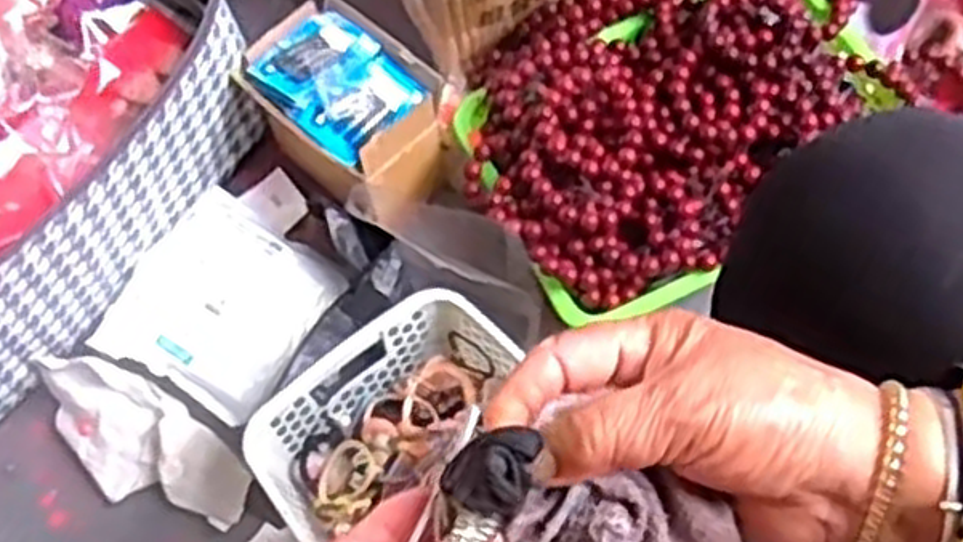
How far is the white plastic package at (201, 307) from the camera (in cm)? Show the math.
Edge pixels: (233, 196), (116, 361)
Physical span ~ 16.0 cm
Apparent span = sqrt((233 - 116)**2 + (361 - 196)**2) = 202 px
Focal length ~ 1110 px
Distance from the camera = focal length * physical span / apparent span = 1110 * 16.0 / 202 = 87.9 cm
